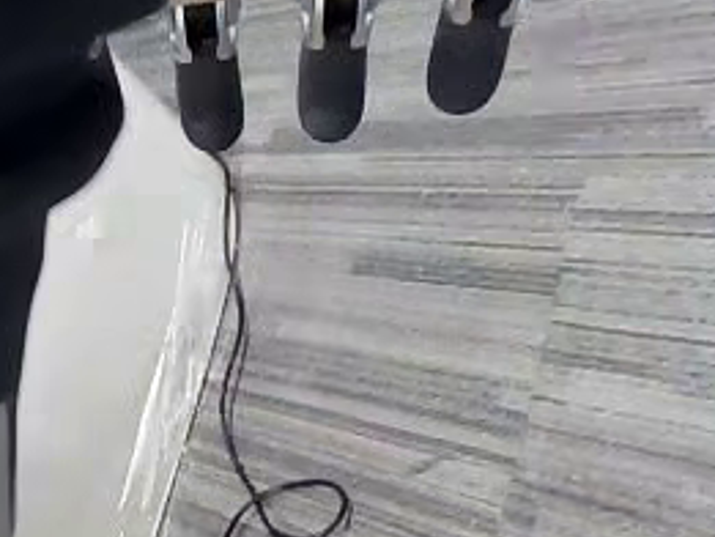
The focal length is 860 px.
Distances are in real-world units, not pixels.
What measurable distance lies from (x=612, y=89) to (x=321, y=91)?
0.644 m

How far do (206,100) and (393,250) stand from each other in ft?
2.243

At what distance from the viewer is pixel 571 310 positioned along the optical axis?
2.476ft

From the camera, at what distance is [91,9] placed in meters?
0.058

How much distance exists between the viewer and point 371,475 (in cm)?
80.1

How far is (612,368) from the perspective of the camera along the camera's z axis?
72.3 centimetres

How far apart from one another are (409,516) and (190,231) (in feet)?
1.246

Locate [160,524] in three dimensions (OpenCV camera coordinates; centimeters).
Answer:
(-20.6, 27.1, 87.9)

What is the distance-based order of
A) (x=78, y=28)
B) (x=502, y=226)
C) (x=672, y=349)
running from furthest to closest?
(x=502, y=226), (x=672, y=349), (x=78, y=28)

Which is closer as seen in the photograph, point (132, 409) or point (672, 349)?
point (672, 349)

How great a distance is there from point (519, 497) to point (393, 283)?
231 mm

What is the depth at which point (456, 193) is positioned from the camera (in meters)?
0.844

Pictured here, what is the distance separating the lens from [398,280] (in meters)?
0.848

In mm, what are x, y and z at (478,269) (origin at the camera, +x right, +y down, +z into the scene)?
(103, 3, 810)

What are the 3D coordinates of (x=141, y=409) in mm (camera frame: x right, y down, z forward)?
(-218, 144, 852)

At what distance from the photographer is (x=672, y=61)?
0.768m

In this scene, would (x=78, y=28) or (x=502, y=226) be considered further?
(x=502, y=226)

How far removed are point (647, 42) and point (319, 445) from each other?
0.446 metres

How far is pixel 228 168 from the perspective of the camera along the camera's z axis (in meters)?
1.011

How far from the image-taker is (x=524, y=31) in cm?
85.5

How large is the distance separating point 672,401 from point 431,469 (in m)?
0.197

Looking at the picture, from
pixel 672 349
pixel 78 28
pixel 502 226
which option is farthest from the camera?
pixel 502 226

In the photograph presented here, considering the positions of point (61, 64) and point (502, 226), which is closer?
point (61, 64)
